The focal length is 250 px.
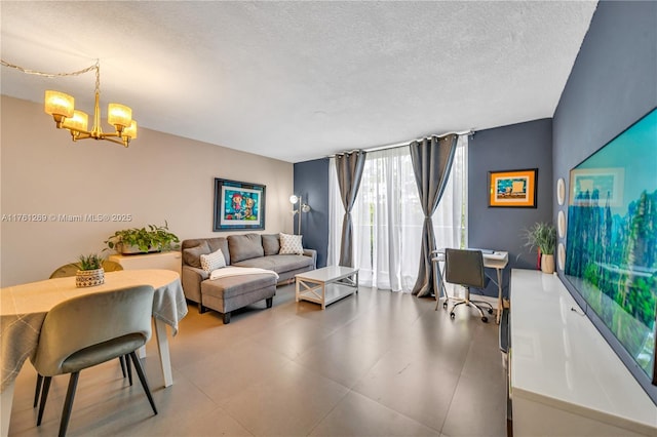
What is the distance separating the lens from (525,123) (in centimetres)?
328

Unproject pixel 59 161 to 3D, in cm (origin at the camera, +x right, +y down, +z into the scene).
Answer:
(-320, -68, 294)

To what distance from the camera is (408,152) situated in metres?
4.29

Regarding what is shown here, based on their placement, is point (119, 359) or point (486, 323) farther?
point (486, 323)

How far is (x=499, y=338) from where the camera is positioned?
2.52 metres

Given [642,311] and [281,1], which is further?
[281,1]

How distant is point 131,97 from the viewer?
2668 mm

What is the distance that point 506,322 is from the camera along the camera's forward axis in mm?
2576

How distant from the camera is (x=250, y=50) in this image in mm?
1902

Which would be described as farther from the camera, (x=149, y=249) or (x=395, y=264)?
(x=395, y=264)

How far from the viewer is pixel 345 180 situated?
4906 millimetres

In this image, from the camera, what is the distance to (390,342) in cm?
254

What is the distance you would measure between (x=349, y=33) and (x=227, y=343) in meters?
2.92

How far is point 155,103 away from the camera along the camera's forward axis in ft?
9.18

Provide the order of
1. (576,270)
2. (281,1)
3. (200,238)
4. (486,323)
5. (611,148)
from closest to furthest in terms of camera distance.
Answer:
(611,148), (281,1), (576,270), (486,323), (200,238)

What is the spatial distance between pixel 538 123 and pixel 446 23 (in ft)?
8.20

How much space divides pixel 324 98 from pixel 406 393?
2.78 metres

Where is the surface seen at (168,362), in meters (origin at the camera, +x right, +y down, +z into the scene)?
(-1.21, 1.09, 1.87)

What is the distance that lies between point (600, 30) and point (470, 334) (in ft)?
8.72

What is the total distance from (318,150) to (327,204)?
1.20 m

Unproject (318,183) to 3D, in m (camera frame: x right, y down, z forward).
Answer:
(-0.22, -0.79, 5.51)

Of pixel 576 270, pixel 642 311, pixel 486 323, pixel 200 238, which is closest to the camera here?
pixel 642 311

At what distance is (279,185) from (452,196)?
356 centimetres
